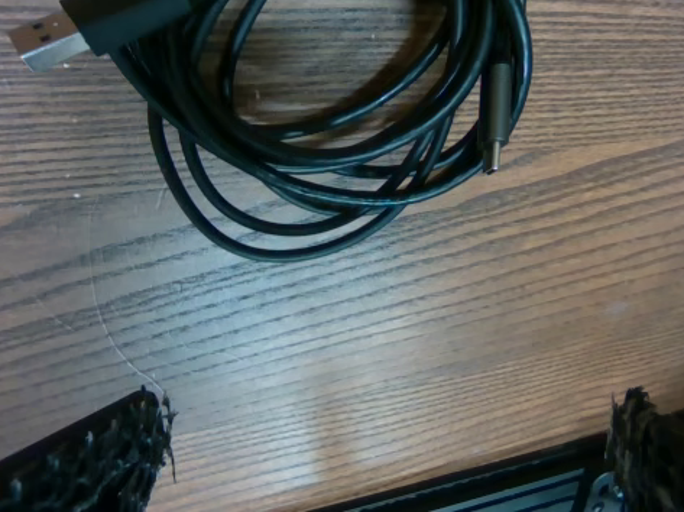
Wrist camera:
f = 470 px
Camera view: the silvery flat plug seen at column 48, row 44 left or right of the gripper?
Left
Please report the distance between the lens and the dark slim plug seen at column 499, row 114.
123mm
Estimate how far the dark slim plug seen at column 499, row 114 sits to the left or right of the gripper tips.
Right: 28mm
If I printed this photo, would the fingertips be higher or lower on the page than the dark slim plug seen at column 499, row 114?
Lower
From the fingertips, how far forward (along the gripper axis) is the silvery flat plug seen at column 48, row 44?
38mm
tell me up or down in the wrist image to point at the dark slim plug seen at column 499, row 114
Up
